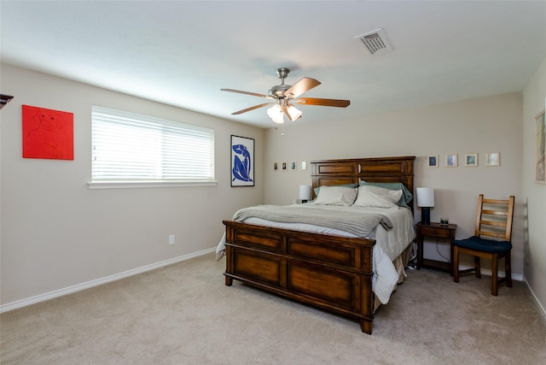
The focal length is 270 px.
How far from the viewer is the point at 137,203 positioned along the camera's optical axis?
11.6 ft

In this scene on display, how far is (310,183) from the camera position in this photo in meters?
5.00

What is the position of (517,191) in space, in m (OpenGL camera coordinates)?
(3.00, -0.10, -3.29)

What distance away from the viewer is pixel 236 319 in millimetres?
2357

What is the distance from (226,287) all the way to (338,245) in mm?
1459

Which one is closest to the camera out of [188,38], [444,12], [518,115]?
[444,12]

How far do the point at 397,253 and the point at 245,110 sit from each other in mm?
2204

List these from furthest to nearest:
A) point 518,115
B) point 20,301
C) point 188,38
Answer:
point 518,115 → point 20,301 → point 188,38

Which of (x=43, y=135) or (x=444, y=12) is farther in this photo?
(x=43, y=135)

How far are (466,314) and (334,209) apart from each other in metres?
1.59

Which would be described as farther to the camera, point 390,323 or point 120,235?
point 120,235

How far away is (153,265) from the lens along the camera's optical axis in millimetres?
3697

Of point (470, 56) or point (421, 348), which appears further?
point (470, 56)

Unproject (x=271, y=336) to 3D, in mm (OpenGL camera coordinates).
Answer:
(-10, -1203, -2105)

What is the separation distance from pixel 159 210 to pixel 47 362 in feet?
6.98

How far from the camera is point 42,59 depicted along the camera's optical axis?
2.41m

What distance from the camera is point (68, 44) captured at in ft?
7.09

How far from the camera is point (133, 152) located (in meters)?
3.53

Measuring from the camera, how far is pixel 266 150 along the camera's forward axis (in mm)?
5586

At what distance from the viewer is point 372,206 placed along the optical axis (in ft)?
12.1

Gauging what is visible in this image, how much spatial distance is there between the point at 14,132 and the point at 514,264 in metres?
5.65

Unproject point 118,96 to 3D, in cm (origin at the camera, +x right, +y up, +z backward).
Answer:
(-192, 107, -332)

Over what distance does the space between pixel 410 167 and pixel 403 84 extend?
137cm
